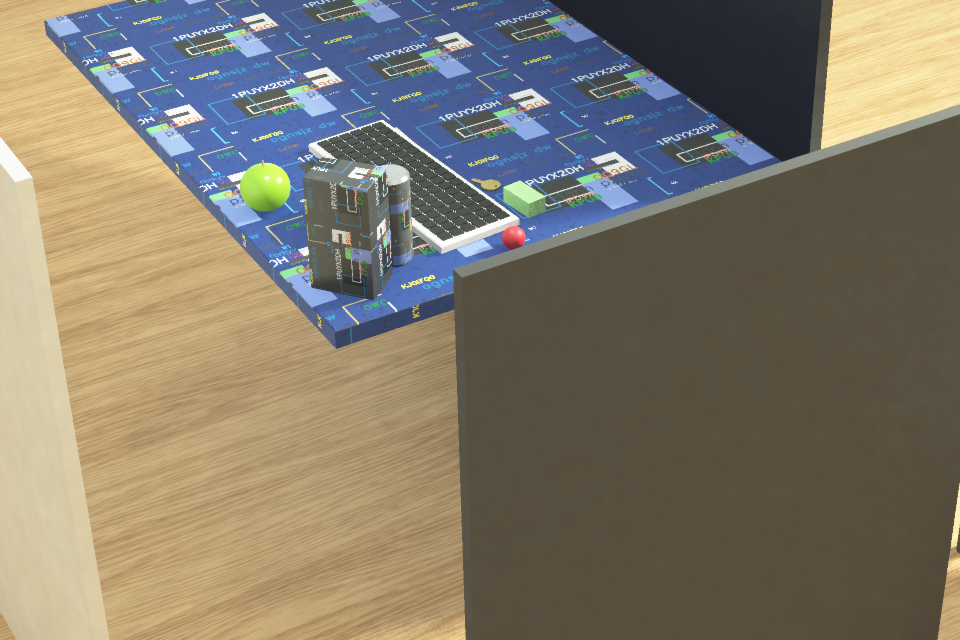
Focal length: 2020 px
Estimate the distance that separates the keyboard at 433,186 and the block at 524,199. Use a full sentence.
The keyboard at 433,186 and the block at 524,199 are 0.14 meters apart.
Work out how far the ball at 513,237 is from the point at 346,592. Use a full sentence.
The distance from the ball at 513,237 to the point at 346,592 is 0.81 meters.
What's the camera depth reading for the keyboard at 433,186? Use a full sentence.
The keyboard at 433,186 has a depth from the camera of 2.87 meters.
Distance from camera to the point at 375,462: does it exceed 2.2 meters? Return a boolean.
true
